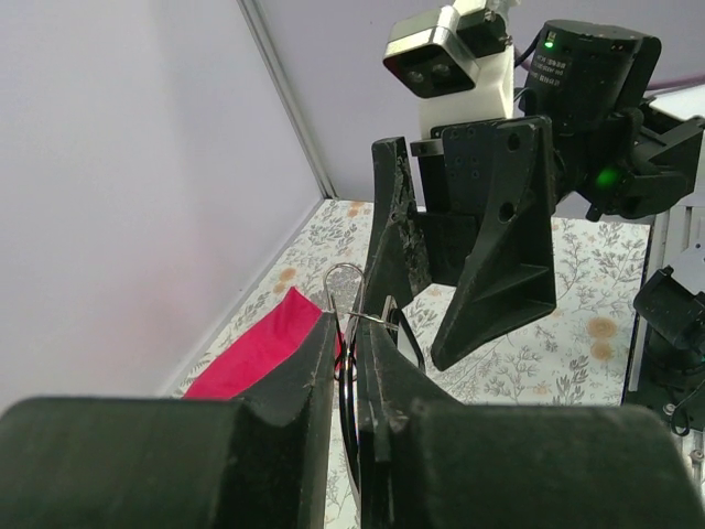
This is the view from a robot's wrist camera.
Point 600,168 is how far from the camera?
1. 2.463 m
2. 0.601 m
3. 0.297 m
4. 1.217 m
3.
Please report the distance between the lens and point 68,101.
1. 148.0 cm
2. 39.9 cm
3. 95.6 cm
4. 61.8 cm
4.
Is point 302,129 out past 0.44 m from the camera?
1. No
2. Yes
2.
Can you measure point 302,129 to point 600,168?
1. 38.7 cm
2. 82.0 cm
2.
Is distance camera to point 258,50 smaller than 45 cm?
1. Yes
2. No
2.
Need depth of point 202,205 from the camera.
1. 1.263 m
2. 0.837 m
2.
